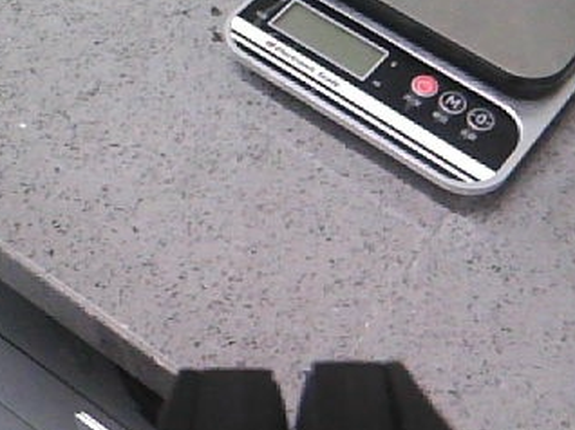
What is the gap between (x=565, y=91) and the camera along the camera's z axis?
40.1 centimetres

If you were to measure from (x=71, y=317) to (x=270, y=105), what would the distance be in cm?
13.2

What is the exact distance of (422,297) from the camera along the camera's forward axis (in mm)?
364

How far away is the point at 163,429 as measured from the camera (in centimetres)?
9.6

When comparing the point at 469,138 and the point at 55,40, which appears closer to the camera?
the point at 469,138

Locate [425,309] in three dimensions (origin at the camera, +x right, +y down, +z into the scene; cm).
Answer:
(5.6, 3.8, 36.1)

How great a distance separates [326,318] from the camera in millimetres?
355

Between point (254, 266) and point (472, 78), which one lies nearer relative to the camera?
point (254, 266)

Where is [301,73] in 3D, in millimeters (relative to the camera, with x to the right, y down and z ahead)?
(6, -64, 397)

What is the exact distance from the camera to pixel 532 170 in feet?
1.320

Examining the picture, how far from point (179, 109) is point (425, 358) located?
158 millimetres

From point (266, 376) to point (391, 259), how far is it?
270 mm

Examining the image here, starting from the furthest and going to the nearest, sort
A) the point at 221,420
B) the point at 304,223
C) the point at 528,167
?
1. the point at 528,167
2. the point at 304,223
3. the point at 221,420

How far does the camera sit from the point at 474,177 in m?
0.372

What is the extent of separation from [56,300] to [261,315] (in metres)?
0.084

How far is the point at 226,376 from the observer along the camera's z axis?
0.105 m

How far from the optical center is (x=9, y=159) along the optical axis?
1.264 feet

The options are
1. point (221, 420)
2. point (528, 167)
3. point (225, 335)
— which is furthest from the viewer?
point (528, 167)

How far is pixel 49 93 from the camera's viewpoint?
0.407 m

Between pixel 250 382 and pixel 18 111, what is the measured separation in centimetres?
32.5

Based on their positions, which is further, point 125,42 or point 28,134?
point 125,42

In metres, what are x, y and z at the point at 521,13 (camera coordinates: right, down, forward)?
(0.106, -0.092, 0.406)

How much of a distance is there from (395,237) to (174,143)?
0.349 feet
